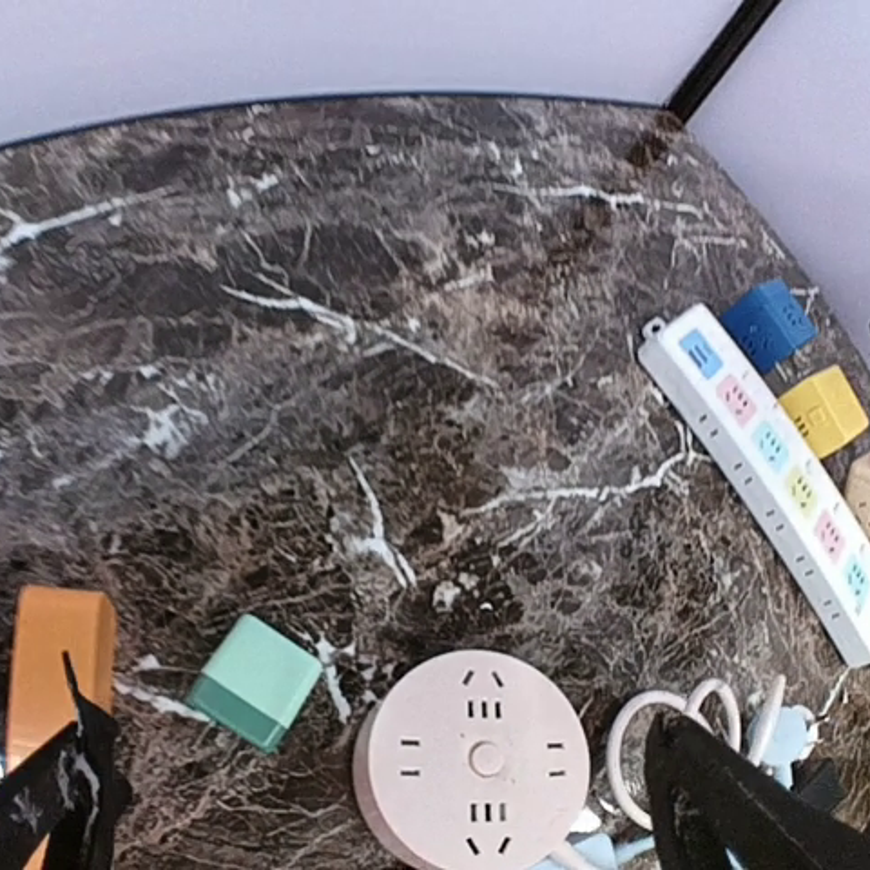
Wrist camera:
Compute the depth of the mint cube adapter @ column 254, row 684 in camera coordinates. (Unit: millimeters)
229 mm
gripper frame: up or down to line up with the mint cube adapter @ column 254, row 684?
down
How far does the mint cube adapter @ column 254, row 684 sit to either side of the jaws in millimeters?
53 mm left
